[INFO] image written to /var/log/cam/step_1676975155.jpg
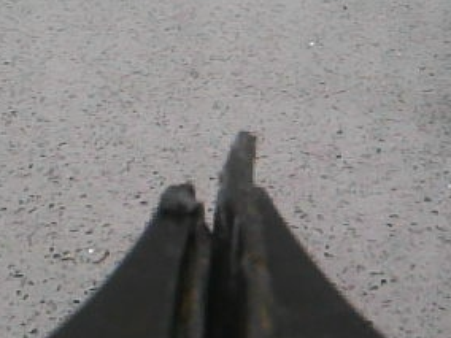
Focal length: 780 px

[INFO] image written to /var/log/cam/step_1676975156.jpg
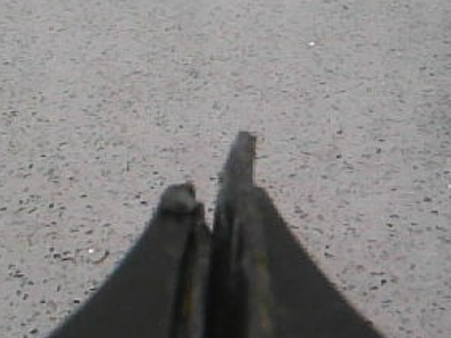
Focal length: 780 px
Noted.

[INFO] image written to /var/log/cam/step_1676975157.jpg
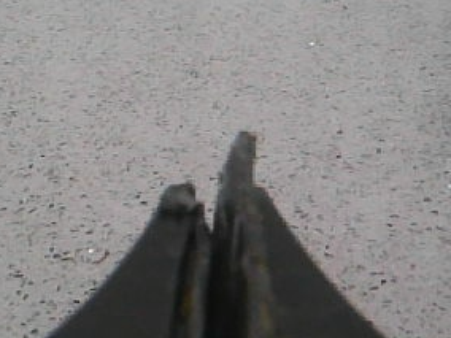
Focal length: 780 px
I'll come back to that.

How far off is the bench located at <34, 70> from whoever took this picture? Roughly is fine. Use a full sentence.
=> From where the picture was taken, the bench located at <34, 70> is about 38 cm away.
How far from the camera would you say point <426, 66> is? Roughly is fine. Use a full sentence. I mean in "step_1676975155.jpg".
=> Point <426, 66> lies at roughly 38 cm from the camera.
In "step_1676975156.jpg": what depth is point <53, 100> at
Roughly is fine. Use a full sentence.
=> In camera coordinates, point <53, 100> has a depth of 35 cm.
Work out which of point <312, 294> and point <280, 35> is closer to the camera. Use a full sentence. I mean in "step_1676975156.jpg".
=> Of point <312, 294> and point <280, 35>, nearest the camera position is point <312, 294>.
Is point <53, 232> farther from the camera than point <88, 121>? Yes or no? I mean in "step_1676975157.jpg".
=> no
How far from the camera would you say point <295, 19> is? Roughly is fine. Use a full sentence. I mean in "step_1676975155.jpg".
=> The estimated depth of point <295, 19> from the camera is 44 cm.
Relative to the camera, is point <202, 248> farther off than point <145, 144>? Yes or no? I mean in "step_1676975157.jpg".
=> no
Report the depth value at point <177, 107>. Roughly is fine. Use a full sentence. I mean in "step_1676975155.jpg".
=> Looking through the camera, point <177, 107> is about 35 cm away.
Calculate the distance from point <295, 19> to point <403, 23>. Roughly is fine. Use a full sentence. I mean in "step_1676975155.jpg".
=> Point <295, 19> and point <403, 23> are 6 cm apart.
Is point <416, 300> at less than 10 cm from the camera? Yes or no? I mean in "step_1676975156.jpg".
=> no
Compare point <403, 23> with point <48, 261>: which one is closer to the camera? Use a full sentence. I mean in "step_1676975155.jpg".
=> Of the two, point <403, 23> and point <48, 261>, the one nearest the camera is point <48, 261>.
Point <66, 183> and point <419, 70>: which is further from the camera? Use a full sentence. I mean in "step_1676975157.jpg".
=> Of point <66, 183> and point <419, 70>, the one sitting further away is point <419, 70>.
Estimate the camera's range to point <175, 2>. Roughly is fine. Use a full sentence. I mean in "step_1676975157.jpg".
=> Point <175, 2> is at a depth of 47 cm.
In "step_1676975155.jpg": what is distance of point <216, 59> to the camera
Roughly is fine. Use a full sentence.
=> By my estimate, point <216, 59> is 39 cm from the camera.
